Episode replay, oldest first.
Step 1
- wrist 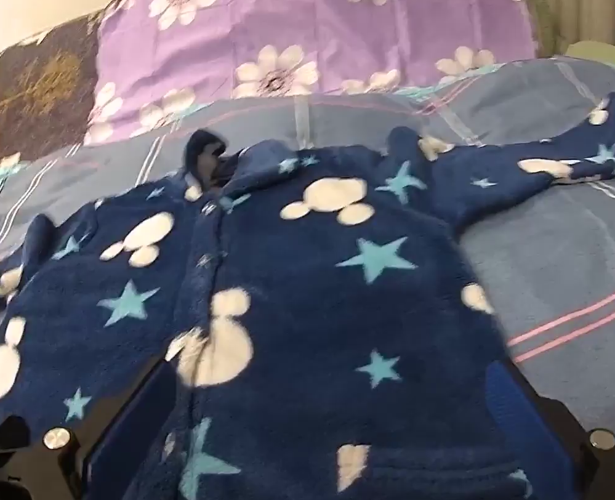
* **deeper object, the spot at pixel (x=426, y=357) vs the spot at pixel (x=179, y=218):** The spot at pixel (x=179, y=218).
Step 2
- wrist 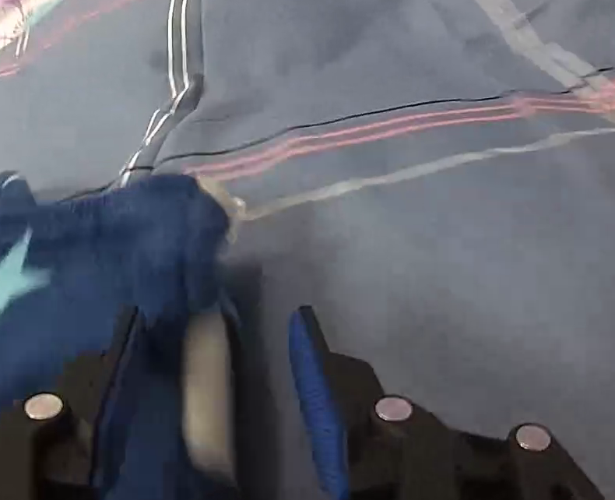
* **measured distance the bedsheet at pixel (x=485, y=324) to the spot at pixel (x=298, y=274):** 8 centimeters.
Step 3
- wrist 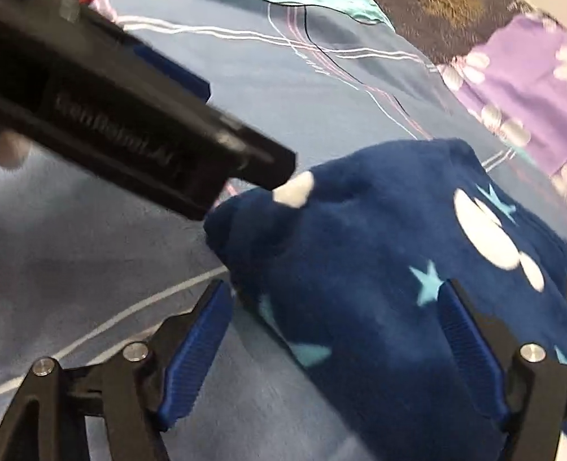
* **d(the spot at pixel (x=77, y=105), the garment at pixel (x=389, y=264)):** 14 centimeters.
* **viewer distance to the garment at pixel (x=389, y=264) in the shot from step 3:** 16 centimeters.
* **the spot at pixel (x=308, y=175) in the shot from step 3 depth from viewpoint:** 17 centimeters.
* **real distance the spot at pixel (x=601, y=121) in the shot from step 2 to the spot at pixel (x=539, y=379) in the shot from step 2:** 15 centimeters.
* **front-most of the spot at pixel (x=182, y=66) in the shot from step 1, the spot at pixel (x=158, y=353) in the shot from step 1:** The spot at pixel (x=158, y=353) in the shot from step 1.
